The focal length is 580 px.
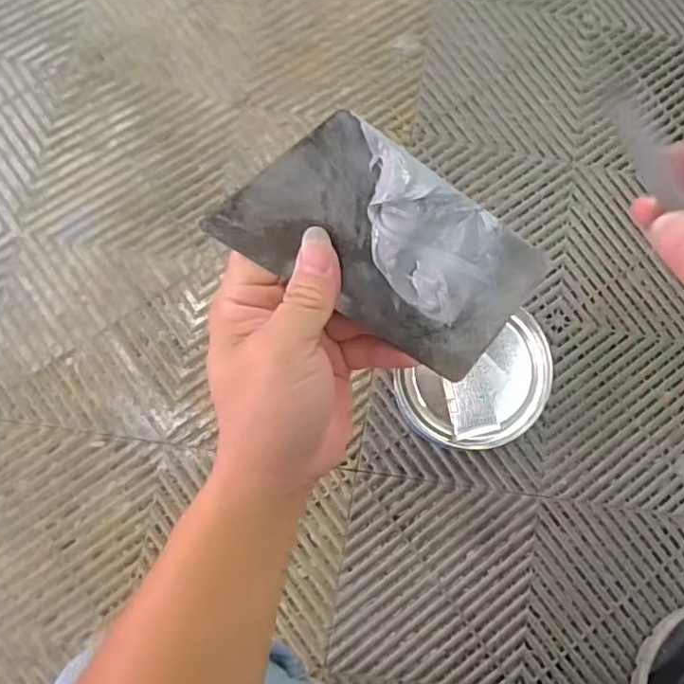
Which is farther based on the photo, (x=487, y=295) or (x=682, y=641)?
(x=682, y=641)

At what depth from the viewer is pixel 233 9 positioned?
0.74 metres

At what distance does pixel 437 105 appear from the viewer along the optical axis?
712 millimetres

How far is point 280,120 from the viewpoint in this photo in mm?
718

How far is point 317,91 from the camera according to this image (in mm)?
717

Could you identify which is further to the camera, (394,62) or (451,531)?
(394,62)

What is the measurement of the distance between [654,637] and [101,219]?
2.460 feet

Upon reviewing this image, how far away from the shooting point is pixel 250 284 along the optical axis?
0.855 ft

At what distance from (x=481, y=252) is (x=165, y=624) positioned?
202 millimetres

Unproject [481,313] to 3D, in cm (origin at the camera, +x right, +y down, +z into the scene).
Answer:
(6.7, -1.3, 26.3)

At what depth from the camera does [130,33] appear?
2.425 ft

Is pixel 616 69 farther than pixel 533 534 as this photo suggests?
Yes

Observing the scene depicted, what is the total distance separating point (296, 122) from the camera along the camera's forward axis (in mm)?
709

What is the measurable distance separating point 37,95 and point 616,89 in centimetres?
67.8

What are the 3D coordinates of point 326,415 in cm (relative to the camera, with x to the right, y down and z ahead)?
(-0.4, 3.2, 25.5)

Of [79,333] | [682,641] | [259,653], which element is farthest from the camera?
[79,333]

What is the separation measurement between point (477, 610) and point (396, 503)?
14.1cm

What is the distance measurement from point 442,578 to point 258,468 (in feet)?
1.39

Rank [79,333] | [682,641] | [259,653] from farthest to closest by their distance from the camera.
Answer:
[79,333] → [682,641] → [259,653]

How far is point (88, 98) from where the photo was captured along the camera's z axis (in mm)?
720

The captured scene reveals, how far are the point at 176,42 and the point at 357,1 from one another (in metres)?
0.22

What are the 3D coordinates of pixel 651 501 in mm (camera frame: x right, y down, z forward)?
(349, 179, 596)

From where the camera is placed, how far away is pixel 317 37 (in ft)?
2.40
